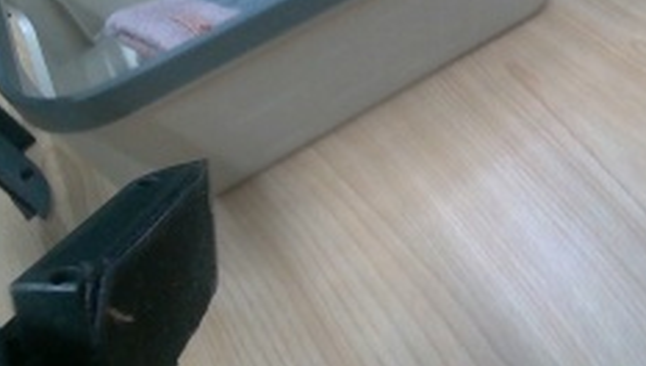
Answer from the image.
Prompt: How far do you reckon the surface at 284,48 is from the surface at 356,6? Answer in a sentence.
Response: Going straight from the surface at 284,48 to the surface at 356,6 covers 3.5 centimeters.

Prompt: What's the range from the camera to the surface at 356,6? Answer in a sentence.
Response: The distance from the camera to the surface at 356,6 is 24.8 centimeters.

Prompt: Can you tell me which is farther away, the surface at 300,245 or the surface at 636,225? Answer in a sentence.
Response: Of the surface at 300,245 and the surface at 636,225, the camera is farther from the surface at 300,245.

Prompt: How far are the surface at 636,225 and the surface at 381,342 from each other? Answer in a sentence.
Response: The direct distance between the surface at 636,225 and the surface at 381,342 works out to 11.1 centimeters.

